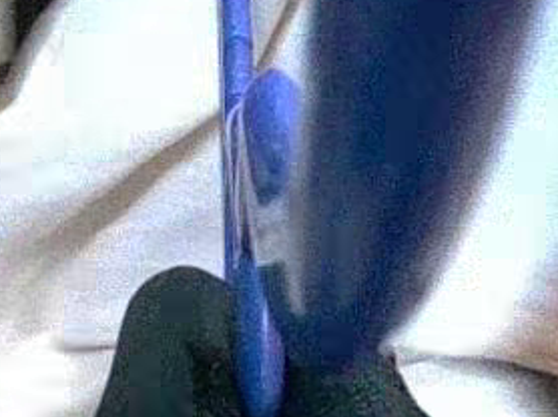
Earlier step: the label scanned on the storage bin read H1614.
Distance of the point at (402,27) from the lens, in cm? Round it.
8 cm or so.
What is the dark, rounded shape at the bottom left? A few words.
Probably a gripper finger
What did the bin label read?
The bin label read H1614.
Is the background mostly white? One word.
Yes
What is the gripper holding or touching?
It seems to be touching a slim blue object, though the blur makes it hard to be sure.
